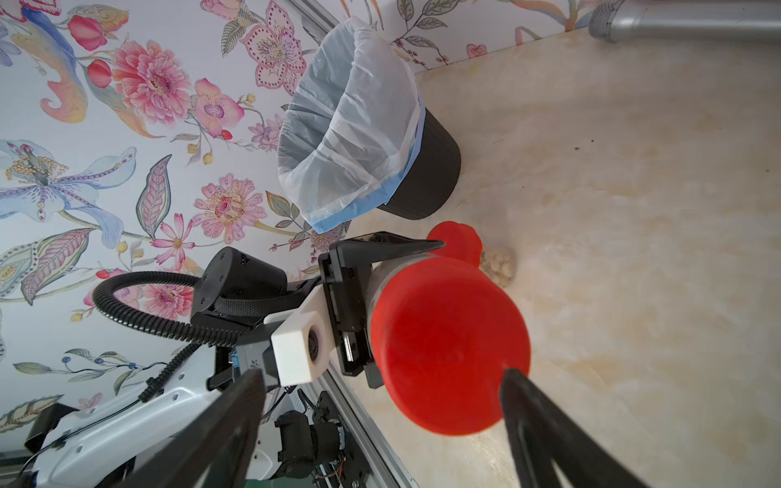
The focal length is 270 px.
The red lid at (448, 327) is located 3.5 centimetres from the end effector's fingertips.
